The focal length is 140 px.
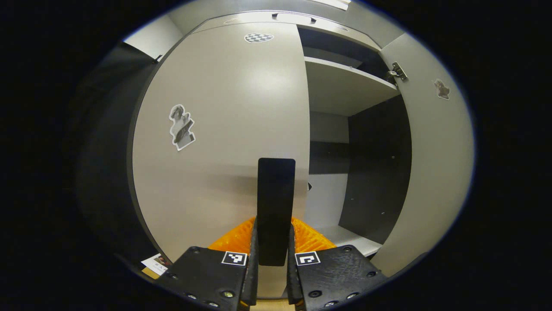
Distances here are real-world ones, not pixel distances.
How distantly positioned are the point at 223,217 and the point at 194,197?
0.143 ft

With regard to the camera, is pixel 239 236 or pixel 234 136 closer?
pixel 239 236

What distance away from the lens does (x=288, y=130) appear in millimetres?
143

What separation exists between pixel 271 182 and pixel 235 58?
188mm

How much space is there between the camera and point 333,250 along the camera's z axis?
6.4 cm

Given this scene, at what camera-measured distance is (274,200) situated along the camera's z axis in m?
0.109

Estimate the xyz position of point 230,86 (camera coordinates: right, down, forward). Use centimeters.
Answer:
(-5.3, -9.5, 13.8)

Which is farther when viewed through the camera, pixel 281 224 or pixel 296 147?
pixel 296 147

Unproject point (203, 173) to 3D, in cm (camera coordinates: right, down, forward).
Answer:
(-7.9, 2.0, 13.7)

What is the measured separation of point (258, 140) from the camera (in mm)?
141

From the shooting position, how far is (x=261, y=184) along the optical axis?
109mm

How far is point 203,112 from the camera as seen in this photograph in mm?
136

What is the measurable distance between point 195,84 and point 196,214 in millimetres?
188

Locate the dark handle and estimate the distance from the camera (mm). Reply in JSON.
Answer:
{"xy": [276, 203], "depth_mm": 109}

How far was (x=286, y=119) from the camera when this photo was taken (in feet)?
0.467

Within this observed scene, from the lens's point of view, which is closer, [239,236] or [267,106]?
[239,236]

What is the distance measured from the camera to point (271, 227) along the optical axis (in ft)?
0.359

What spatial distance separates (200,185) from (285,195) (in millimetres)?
96
